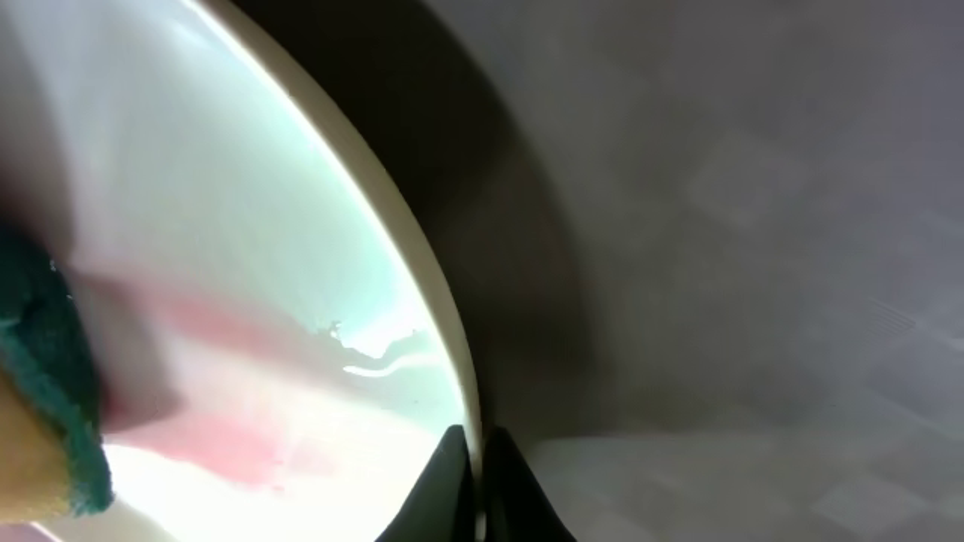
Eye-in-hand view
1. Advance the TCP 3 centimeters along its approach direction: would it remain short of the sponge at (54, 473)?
no
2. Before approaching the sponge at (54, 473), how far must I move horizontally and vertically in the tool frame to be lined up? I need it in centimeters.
10.9 centimeters left / 2.9 centimeters down
